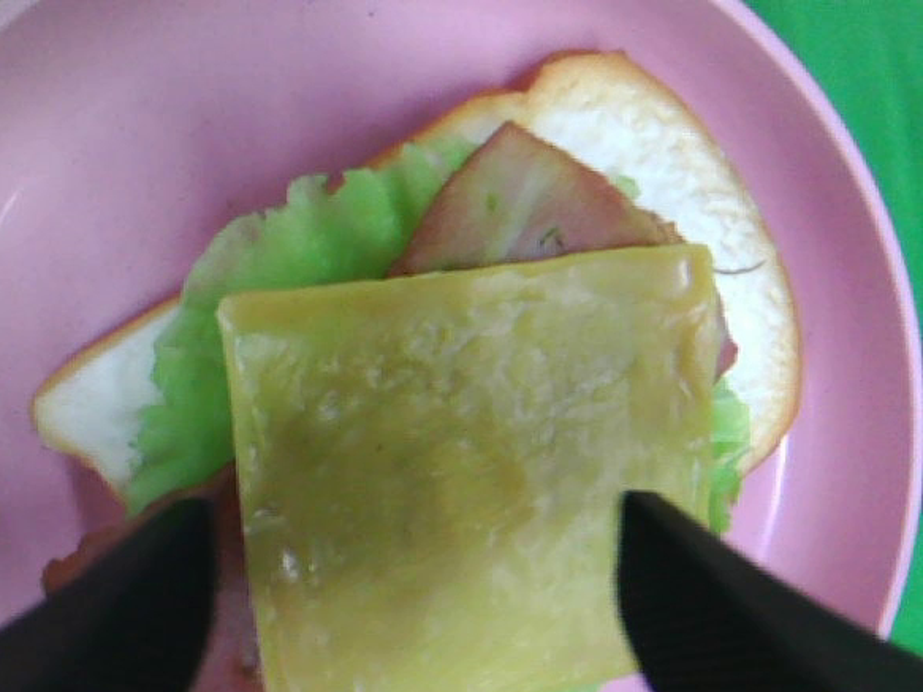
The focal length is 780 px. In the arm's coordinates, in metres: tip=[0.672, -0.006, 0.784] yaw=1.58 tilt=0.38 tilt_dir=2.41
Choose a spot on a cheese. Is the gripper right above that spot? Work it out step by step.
Cheese: at (464, 493)
Spot straight below the gripper: (399, 534)
Gap right in the image ≈ 0.012 m
Gap up in the image ≈ 0.006 m
Image right, in the arm's axes = (cos(yaw), sin(yaw)) = (cos(1.58), sin(1.58)) = (-0.009, 1.000)
Image up, in the arm's axes = (-sin(yaw), cos(yaw)) = (-1.000, -0.009)
Move = gap right · image right + gap up · image up = 0.012 · (-0.009, 1.000) + 0.006 · (-1.000, -0.009) = (-0.006, 0.012) m
Goal = tip + move = (0.672, -0.006) + (-0.006, 0.012) = (0.666, 0.006) m
Distance to move = √((-0.006)² + 0.012²) = 0.013 m
Lined up (within 0.02 m)? 0.013 < 0.02, so yes
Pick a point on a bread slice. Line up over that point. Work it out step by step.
Bread slice: at (622, 129)
Spot straight below the gripper: (399, 534)
Gap right in the image ≈ 0.048 m
Gap up in the image ≈ 0.071 m
Image right, in the arm's axes = (cos(yaw), sin(yaw)) = (cos(1.58), sin(1.58)) = (-0.009, 1.000)
Image up, in the arm's axes = (-sin(yaw), cos(yaw)) = (-1.000, -0.009)
Move = gap right · image right + gap up · image up = 0.048 · (-0.009, 1.000) + 0.071 · (-1.000, -0.009) = (-0.071, 0.047) m
Goal = tip + move = (0.672, -0.006) + (-0.071, 0.047) = (0.601, 0.041) m
Distance to move = √((-0.071)² + 0.047²) = 0.085 m
Lined up to begin with (within 0.02 m)? 0.085 ≥ 0.02, so no
